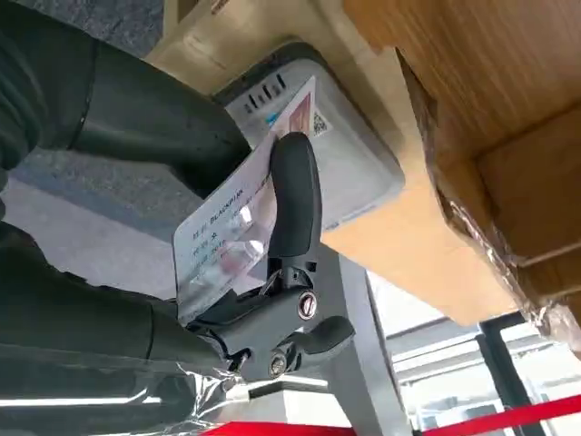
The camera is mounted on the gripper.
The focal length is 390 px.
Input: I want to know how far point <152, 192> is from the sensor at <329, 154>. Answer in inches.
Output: Close to 52.4 in.
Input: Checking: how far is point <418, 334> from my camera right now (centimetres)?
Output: 341.2 cm, roughly.
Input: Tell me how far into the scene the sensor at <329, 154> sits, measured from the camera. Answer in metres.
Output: The sensor at <329, 154> sits about 0.202 m away.
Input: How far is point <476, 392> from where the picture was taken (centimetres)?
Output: It's roughly 338.9 cm from the lens.
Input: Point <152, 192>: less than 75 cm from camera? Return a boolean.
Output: false
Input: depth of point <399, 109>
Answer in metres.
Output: Depth: 0.207 m.
